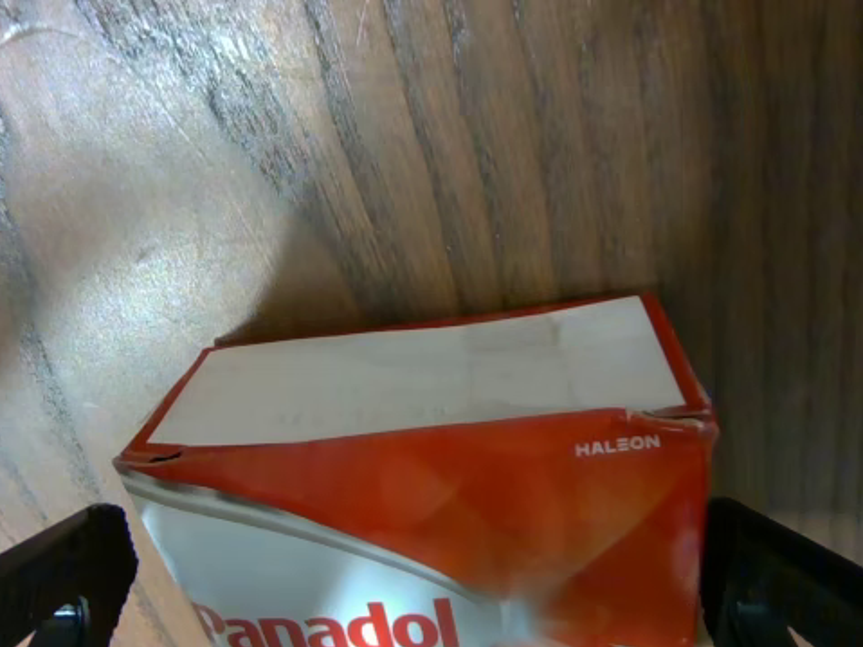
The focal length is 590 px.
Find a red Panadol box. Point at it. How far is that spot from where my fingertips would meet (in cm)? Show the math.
Where the fingertips would meet: at (391, 532), depth ≈ 9.5 cm
Red Panadol box: at (413, 449), depth ≈ 6.7 cm
Ahead = object depth - fingertip depth = 6.7 - 9.5 = -2.8 cm
Right of the fingertips ≈ 0.3 cm
Down from the fingertips ≈ -1.9 cm
Distance = √(ahead² + right² + down²) = √((-2.8)² + 0.3² + (-1.9)²) = 3.4 cm
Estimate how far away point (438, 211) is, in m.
0.082
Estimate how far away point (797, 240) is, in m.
0.079
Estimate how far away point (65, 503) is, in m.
0.116
